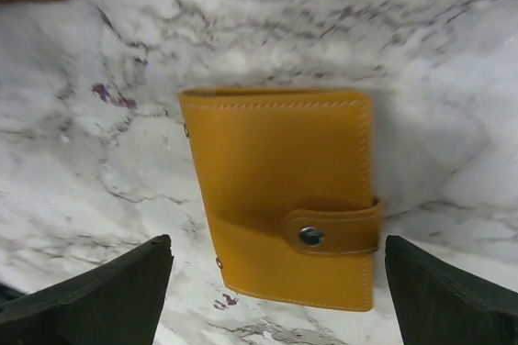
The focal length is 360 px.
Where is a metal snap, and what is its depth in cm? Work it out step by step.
Pixel: (310, 236)
Edge pixels: (298, 236), (323, 236)
Size in the image = 323 - 298 = 25 px
True size ≈ 1.0 cm
Distance = focal length · true size / size in the image = 360 · 1.0 / 25 = 14.4 cm
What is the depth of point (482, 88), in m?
0.12
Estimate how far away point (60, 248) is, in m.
0.26
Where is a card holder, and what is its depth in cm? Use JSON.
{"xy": [282, 154], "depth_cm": 13.6}
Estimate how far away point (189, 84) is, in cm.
15.5
